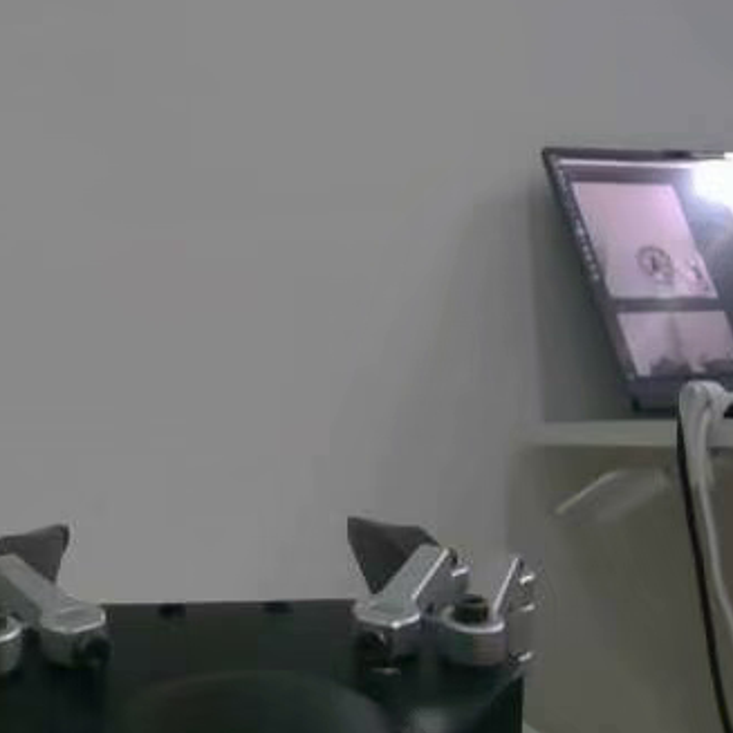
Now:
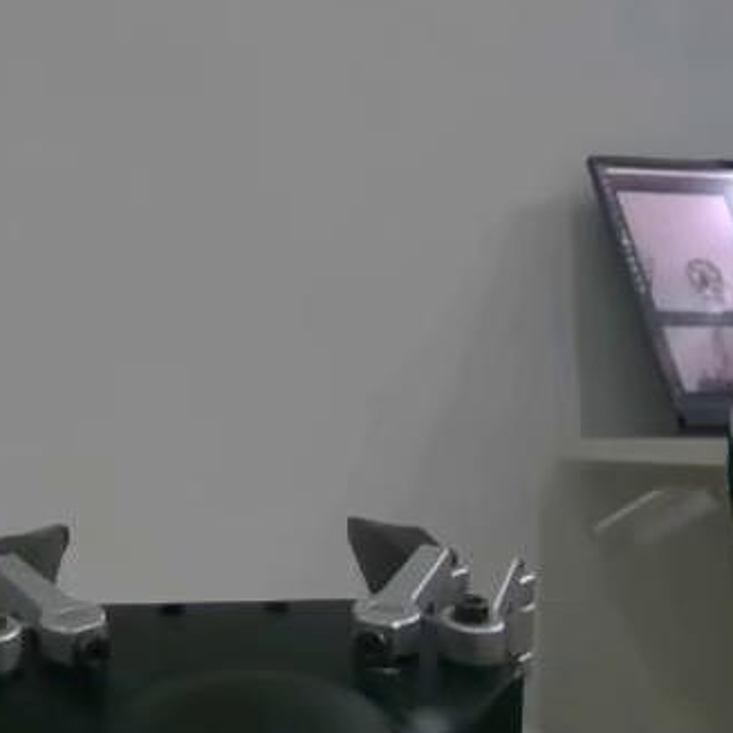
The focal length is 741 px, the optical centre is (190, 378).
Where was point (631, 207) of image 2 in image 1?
[584, 197]
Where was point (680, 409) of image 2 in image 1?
[634, 392]
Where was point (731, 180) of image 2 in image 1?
[680, 169]
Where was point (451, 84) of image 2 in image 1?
[408, 79]
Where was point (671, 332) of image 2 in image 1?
[625, 319]
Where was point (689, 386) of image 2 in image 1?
[642, 370]
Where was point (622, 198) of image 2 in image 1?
[576, 188]
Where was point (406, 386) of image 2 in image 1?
[371, 377]
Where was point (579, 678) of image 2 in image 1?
[545, 656]
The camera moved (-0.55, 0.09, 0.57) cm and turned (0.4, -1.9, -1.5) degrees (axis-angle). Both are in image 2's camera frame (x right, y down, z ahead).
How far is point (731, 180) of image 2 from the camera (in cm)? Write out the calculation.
In image 1: (680, 169)
Lens distortion: too large to triangulate
Depth: about 64.0 cm
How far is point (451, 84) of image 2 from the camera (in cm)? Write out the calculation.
In image 1: (408, 79)
Lens distortion: small
With the camera's turn undone = (408, 79) rotated by (-0.4, 1.9, 1.5) degrees = (442, 88)
Shift in x = 442 - 451 = -9 px, too small to triangulate
Depth: about 62.8 cm
